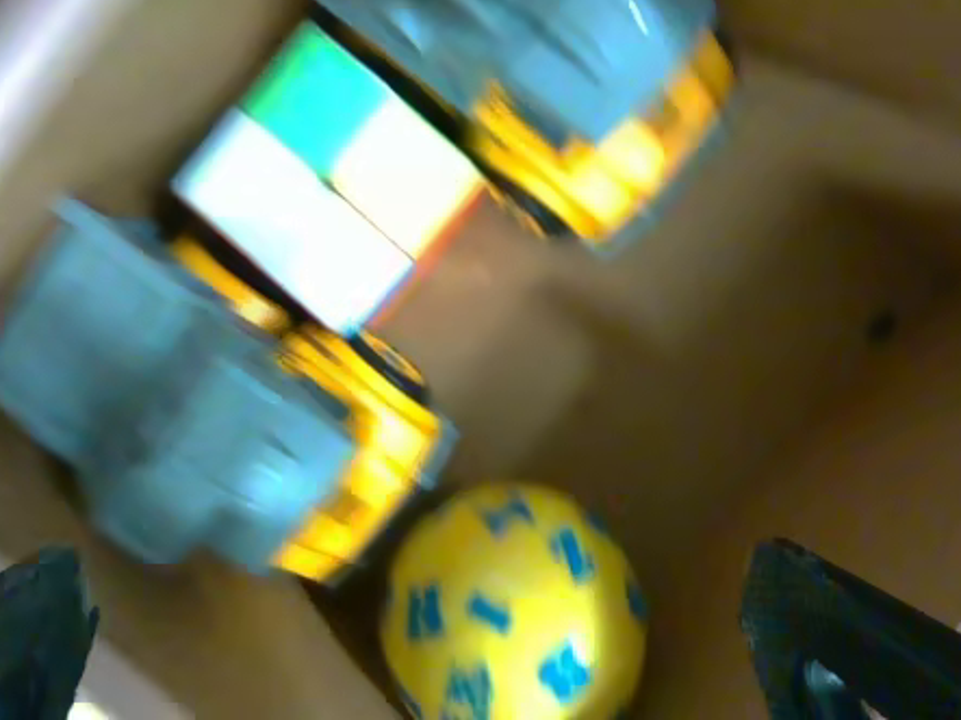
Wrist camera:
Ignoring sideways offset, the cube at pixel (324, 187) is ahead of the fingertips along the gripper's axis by 3.4 inches.
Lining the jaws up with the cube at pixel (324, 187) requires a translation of 0.9 inches left and 1.2 inches up.
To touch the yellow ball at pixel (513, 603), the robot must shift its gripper 0.8 inches right, 2.0 inches down and 1.7 inches forward.
